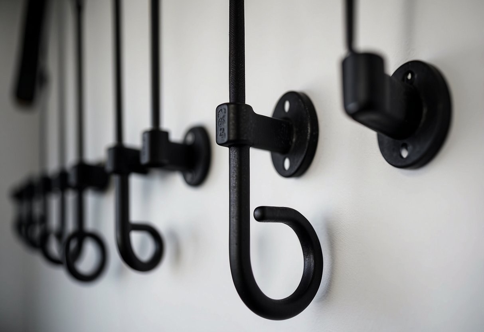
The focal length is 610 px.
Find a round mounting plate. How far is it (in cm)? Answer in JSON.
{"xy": [429, 121], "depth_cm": 29.9}
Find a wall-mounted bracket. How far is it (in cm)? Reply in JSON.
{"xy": [273, 131], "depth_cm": 34.2}
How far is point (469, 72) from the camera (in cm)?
29.2
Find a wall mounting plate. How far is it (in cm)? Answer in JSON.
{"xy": [300, 133], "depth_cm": 35.5}
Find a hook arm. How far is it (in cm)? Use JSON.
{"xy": [243, 246], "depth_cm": 31.7}
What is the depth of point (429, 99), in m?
0.300
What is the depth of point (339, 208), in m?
0.339
